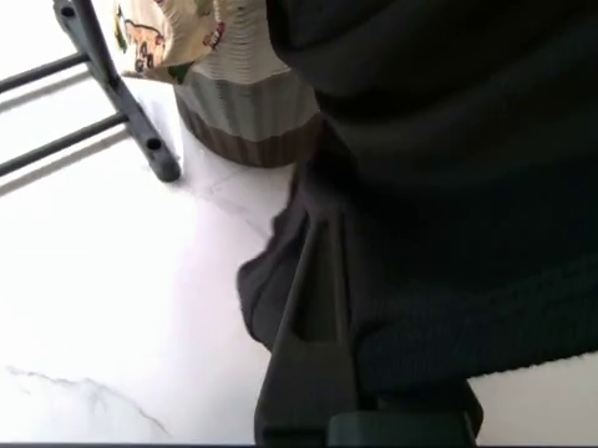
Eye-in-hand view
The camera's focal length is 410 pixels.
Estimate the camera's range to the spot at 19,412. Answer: Looks like 53.2 centimeters.
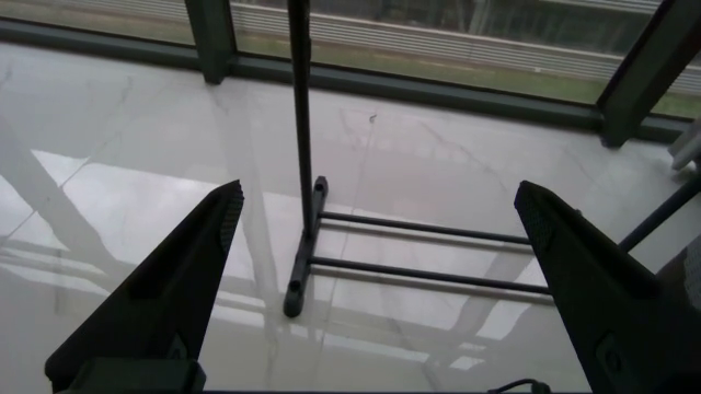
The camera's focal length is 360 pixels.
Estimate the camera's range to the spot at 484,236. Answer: Looks like 92.0 centimeters.
